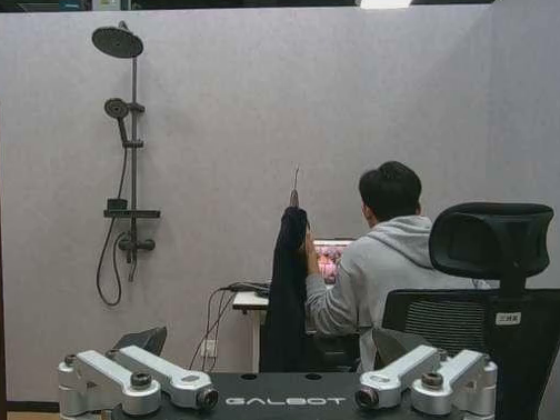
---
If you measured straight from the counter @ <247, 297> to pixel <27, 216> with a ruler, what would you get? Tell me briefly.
Best guess: 1.34 metres.
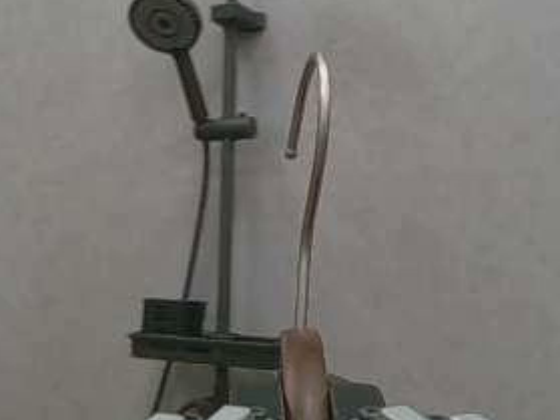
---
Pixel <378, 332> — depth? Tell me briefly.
1.26 metres.
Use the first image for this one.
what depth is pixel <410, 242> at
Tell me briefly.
Its depth is about 1.26 metres.
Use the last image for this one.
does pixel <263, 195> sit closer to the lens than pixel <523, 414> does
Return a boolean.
false
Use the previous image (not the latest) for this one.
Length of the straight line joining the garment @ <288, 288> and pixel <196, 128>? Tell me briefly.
Around 1.29 metres, point to point.
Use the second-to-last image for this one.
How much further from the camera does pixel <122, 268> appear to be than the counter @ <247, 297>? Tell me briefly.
0.37 metres behind.
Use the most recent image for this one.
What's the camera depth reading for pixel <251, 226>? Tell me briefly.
The depth is 1.37 metres.
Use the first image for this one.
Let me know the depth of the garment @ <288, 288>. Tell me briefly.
Depth: 1.31 metres.
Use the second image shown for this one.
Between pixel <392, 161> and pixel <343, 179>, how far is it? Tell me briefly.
That's roughly 0.09 metres.
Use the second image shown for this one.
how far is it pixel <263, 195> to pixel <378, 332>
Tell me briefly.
Roughly 0.30 metres.
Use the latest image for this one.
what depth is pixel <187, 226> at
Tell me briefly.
It's about 1.42 metres away.
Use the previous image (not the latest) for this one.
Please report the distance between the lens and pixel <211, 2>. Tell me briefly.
About 4.47 metres from the camera.
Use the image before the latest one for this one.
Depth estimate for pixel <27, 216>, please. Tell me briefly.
Estimated at 2.28 metres.
